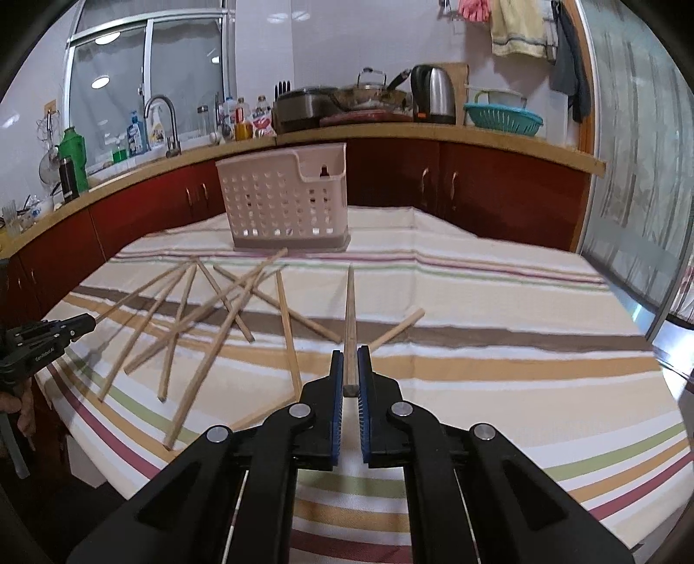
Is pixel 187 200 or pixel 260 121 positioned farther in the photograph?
pixel 260 121

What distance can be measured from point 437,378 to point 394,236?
262 mm

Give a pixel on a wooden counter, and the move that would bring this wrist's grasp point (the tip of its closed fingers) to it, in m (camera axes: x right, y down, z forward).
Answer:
(477,139), offset (0.296, -0.390, 0.357)

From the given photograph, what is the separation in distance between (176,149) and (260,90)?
70.6 centimetres

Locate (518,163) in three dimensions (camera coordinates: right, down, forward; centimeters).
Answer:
(38.3, -29.0, 45.6)

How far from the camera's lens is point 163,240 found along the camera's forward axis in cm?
49.8

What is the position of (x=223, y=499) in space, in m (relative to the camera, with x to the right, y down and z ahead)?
(-0.029, 0.048, 0.043)

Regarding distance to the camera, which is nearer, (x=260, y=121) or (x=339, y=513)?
(x=339, y=513)

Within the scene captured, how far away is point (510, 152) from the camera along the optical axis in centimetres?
45.6

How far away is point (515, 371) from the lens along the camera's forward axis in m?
0.178

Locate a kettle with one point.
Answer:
[433, 93]

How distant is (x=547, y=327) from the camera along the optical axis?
214mm

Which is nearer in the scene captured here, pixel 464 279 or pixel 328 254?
pixel 464 279

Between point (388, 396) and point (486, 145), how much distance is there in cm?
62.1

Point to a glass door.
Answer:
(628, 173)

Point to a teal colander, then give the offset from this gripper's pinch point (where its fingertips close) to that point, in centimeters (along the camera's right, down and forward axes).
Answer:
[503, 115], offset (49.4, -60.0, 47.1)

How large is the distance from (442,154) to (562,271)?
1.398 ft

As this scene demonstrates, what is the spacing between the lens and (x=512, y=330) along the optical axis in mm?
216

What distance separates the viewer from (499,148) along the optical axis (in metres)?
0.464

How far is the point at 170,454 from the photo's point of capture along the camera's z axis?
5.11 inches

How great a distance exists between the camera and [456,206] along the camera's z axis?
0.622 meters
